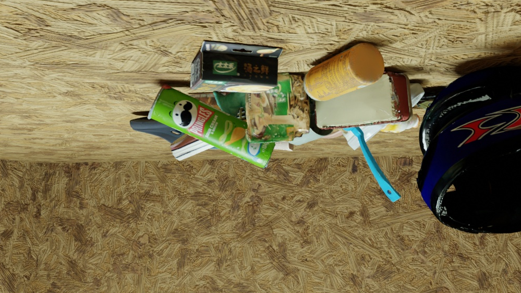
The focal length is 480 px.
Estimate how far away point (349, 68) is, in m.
0.676
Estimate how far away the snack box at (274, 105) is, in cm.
86.5
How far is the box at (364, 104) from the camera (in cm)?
83.9
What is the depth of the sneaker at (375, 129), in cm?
97.3
